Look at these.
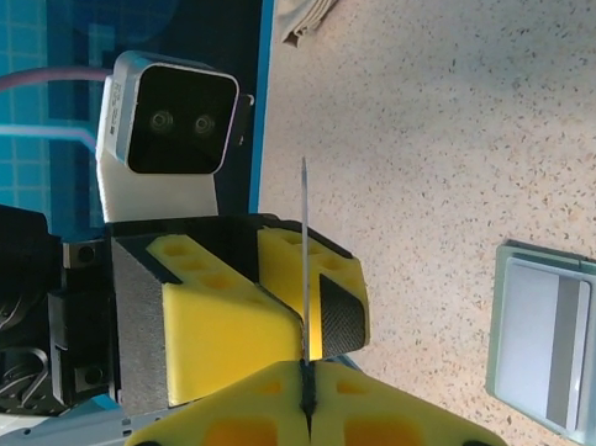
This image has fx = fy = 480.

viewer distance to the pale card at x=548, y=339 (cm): 28.0
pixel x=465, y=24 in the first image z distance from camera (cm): 34.5
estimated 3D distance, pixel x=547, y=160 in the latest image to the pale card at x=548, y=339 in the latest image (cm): 10.6
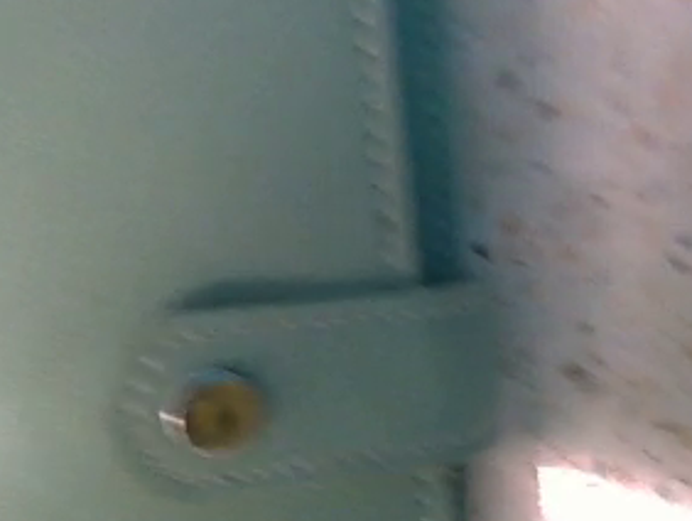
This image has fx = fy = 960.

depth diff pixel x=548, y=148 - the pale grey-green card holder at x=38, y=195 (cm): 2.6
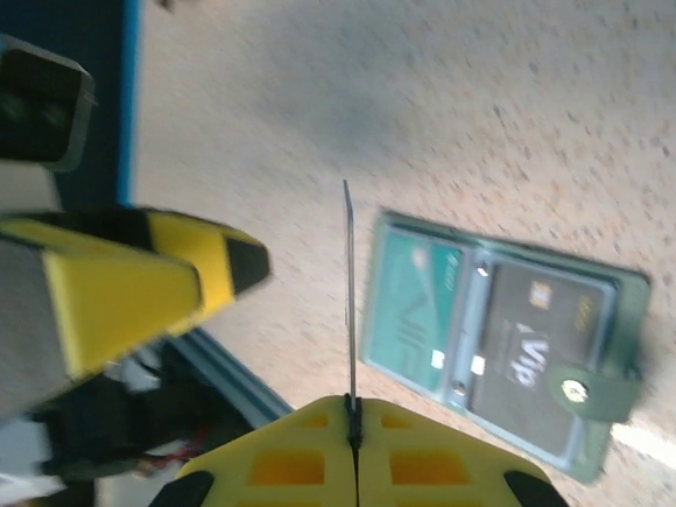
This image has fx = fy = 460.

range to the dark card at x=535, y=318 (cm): 21.9
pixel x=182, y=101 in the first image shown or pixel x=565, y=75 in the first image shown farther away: pixel x=565, y=75 in the first image shown
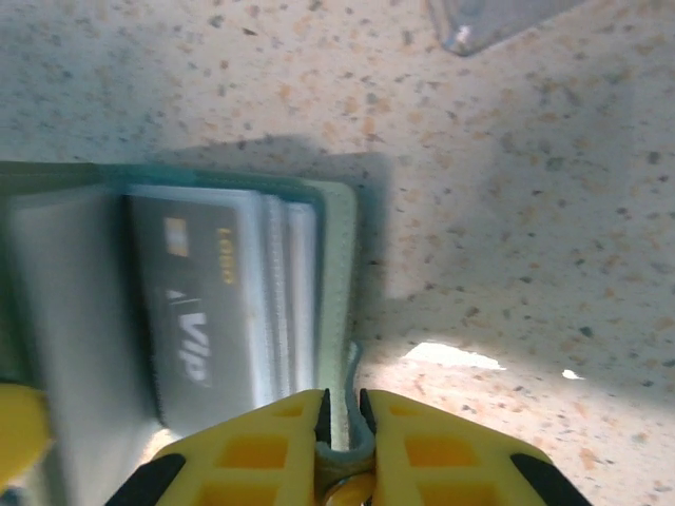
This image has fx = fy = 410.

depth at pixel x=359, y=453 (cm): 6.4
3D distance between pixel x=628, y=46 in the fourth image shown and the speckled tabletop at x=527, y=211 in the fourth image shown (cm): 3.6
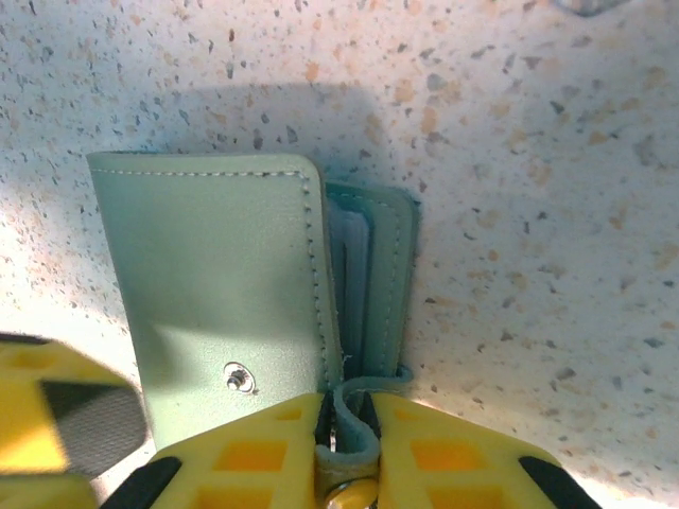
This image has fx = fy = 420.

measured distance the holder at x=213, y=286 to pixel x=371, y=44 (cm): 5.9
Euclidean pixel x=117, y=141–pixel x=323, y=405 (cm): 9.6
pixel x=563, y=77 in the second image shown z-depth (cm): 12.2
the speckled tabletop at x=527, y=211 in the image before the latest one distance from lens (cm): 9.5
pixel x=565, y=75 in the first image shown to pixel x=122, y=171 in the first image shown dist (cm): 24.9
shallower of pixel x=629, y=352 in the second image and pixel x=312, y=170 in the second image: pixel x=312, y=170 in the second image
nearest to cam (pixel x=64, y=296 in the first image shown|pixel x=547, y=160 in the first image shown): pixel x=64, y=296 in the first image shown
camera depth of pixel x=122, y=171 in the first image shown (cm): 18.9
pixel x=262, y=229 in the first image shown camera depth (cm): 19.3
